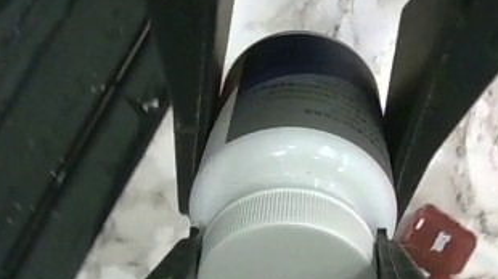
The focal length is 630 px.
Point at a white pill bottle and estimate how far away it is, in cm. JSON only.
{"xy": [291, 199], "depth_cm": 13.3}
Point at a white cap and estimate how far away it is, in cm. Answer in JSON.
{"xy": [288, 255], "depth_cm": 13.1}
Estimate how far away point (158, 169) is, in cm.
36.2
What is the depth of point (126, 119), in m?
0.36
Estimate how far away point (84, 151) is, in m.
0.36
